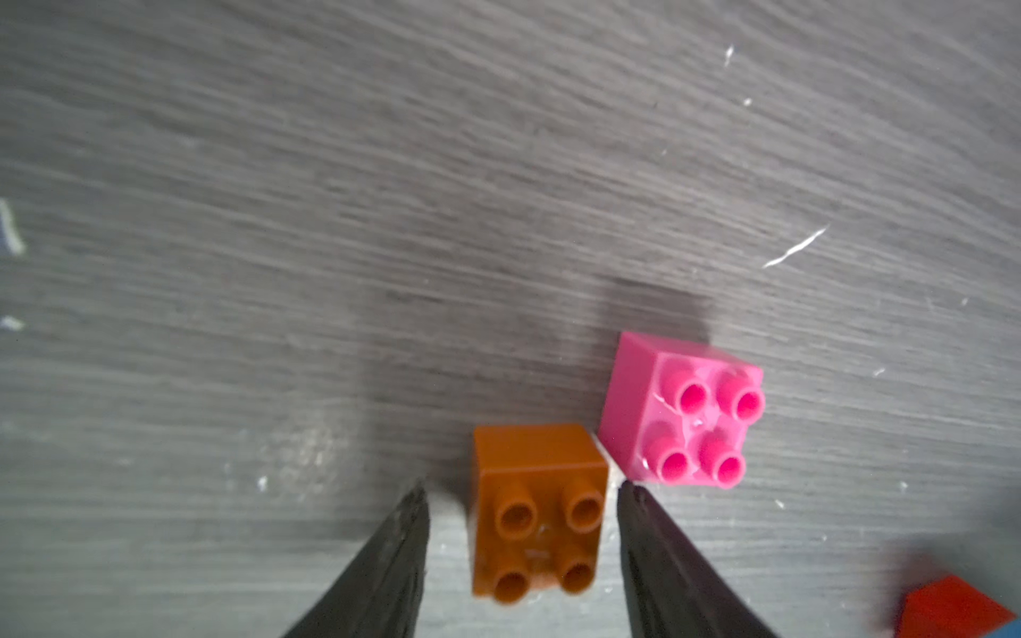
Q: Is the orange lego brick @ [540, 470] less than 0.07 m wide?
A: yes
Q: With the wrist camera held in place, toward which side should the pink brick @ [686, 400] be moved to centre it horizontally in the image?
A: left
